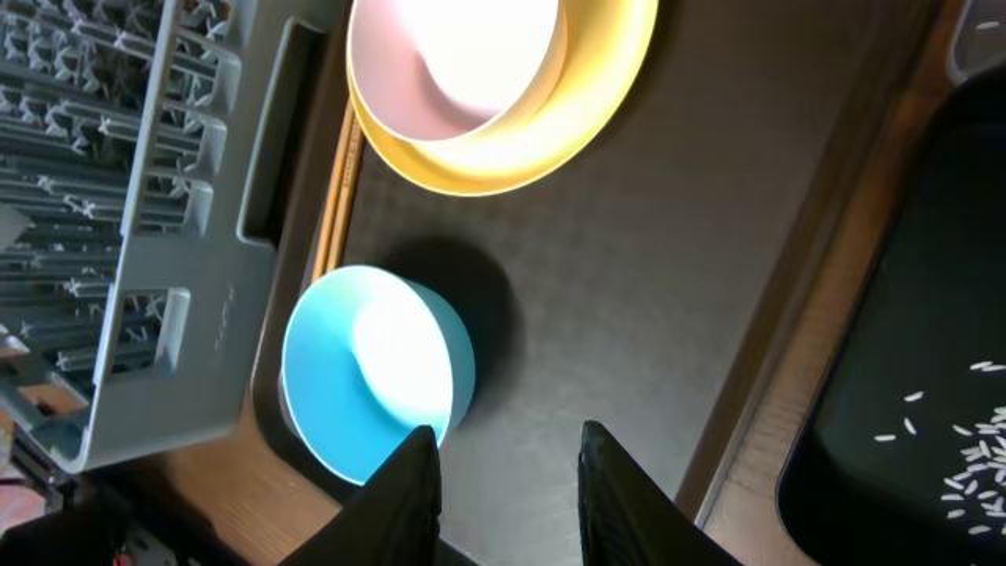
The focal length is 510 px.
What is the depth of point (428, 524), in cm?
9.3
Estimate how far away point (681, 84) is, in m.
0.243
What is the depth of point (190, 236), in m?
0.316
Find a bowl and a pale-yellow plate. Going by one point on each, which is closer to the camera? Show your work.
Bowl: pixel (379, 359), depth ≈ 32.8 cm
Pale-yellow plate: pixel (480, 165), depth ≈ 28.6 cm
Depths: 28.6 < 32.8
Closer to the camera: pale-yellow plate
